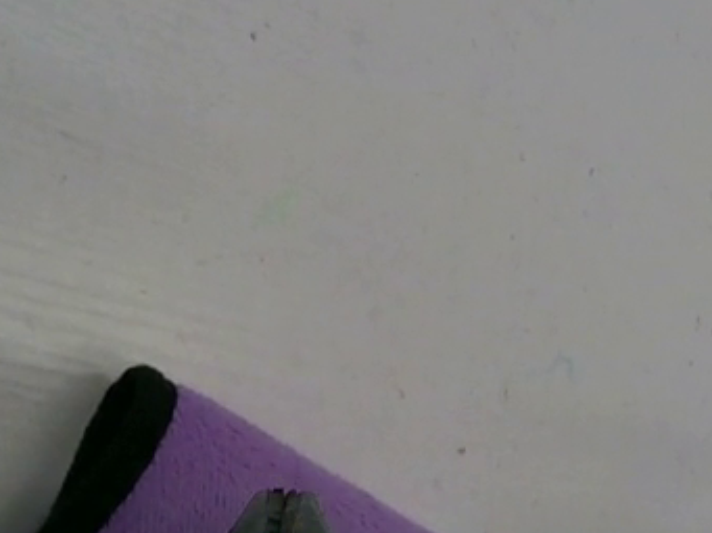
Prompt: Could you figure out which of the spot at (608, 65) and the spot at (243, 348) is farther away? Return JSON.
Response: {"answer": "spot at (608, 65)"}

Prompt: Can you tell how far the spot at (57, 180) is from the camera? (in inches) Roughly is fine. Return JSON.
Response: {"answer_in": 8}

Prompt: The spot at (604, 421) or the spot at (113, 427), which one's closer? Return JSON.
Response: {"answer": "spot at (113, 427)"}

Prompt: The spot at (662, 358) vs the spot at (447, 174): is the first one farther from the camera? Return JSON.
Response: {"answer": true}

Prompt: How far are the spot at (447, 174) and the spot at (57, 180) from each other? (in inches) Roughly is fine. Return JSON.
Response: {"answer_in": 5}

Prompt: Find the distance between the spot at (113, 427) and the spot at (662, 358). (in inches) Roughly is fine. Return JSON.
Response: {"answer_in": 10}

